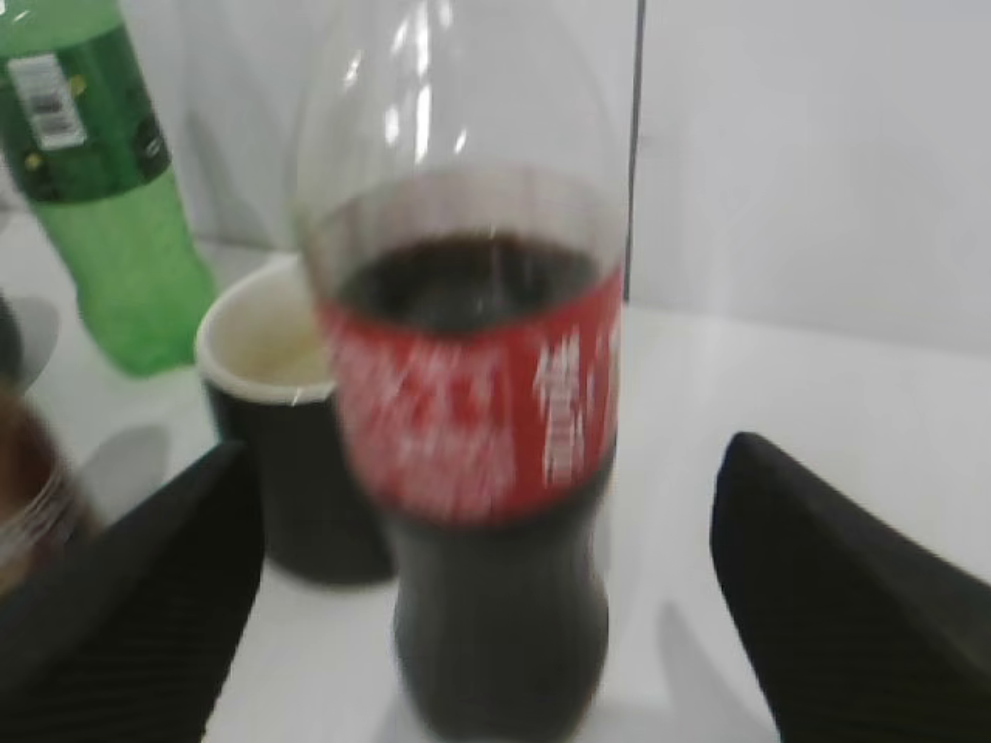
Question: how far is the green bottle off the gripper centerline, left or right?
Answer: 6.1 inches left

Question: How far past the fingertips, in the pointing direction, is the green bottle?
Answer: 8.2 inches

Question: To point my fingers straight at the green bottle, up or down in my image?
Answer: up

